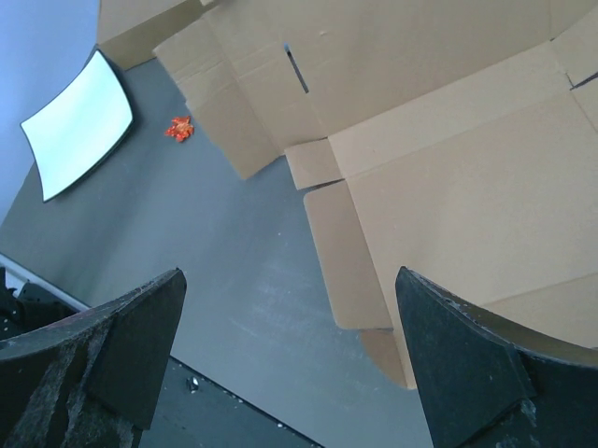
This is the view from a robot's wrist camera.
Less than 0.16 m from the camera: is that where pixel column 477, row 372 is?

yes

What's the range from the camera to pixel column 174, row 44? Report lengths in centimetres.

Around 36.1 cm.

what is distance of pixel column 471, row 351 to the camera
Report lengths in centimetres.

Close to 8.8 cm.

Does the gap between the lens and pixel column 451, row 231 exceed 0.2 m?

yes

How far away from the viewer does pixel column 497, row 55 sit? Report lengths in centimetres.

Depth: 41.0 cm.

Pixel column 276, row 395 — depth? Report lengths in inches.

Maybe 15.7 in.

